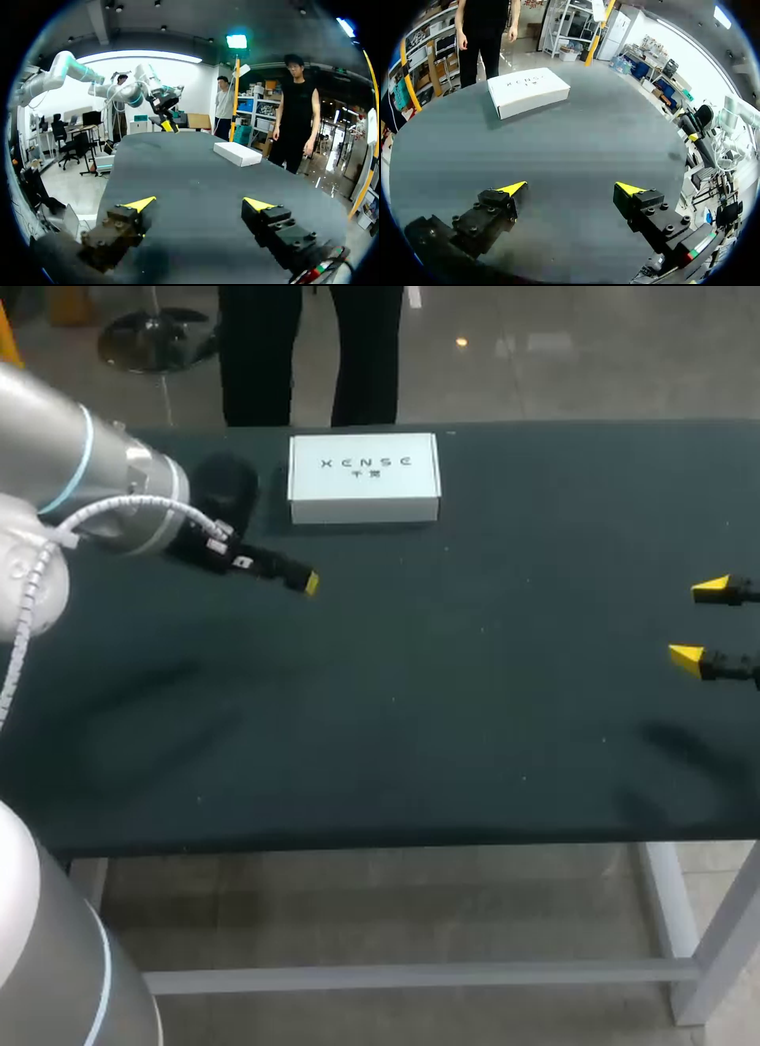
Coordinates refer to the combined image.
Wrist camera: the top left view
Q1. Camera-to-box at x=237, y=153 range?
A1. 50 cm.

Q2. Camera-to-point x=273, y=82 range?
A2. 215 cm.

Q3. Camera-to-point x=161, y=73 range?
A3. 285 cm.

Q4. Camera-to-point x=188, y=66 range?
A4. 315 cm.

